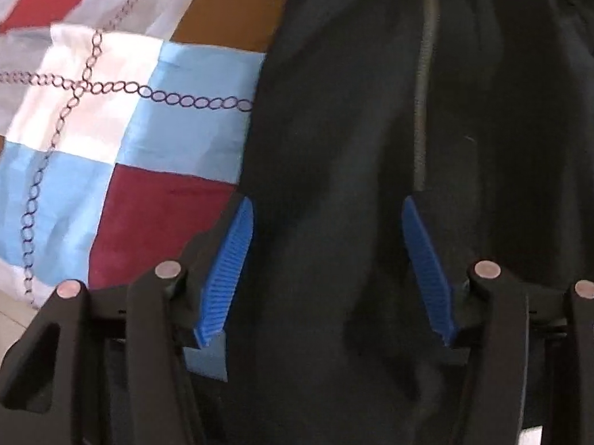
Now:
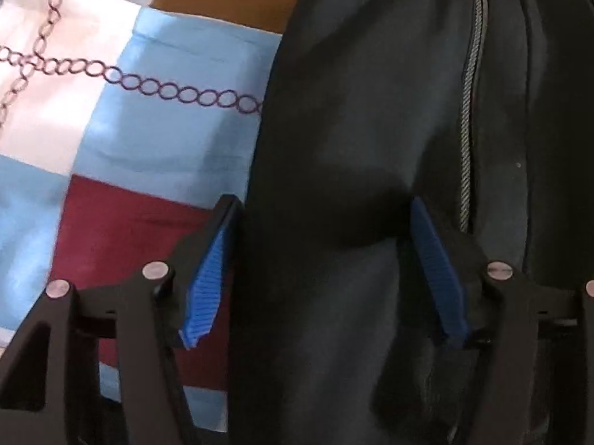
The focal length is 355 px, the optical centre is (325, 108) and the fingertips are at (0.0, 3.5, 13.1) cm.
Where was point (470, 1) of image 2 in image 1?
[420, 12]
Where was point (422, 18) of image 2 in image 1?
[375, 30]
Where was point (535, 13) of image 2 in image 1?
[488, 14]
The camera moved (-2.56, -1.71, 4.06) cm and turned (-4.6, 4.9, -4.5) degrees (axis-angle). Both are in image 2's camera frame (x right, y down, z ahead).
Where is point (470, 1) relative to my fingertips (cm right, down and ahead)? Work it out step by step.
In image 1: (420, 12)
Lens distortion: too large to triangulate
Depth: about 15.7 cm
Right of the camera: about 7.1 cm
Down from the camera: about -5.2 cm
Offset = (right, down, depth) - fingertips = (7.1, -5.2, 15.7) - (0.0, 3.5, 13.1) = (7.1, -8.7, 2.6) cm
Between the fingers? no
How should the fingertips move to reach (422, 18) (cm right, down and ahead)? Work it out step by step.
In image 1: (375, 30)
Lens distortion: small
Without the rotation = (375, 30) rotated by (4.6, -4.9, 4.5) degrees = (352, 3)
Shift in x = 352 - 422 = -70 px
Pixels from centre = 352 - 325 = 27 px
Depth = (focal length * move right - pixels from centre * move ahead) / shift = (355 * (-2.56) - 27 * 4.06) / (-70) = (-908.8 - 109.62) / (-70) = -1018.42 / (-70) = 14.5 cm
Right of the camera: about 4.2 cm
Down from the camera: about -3.9 cm
Offset = (right, down, depth) - fingertips = (4.2, -3.9, 14.5) - (0.0, 3.5, 13.1) = (4.2, -7.4, 1.4) cm
Between the fingers? no
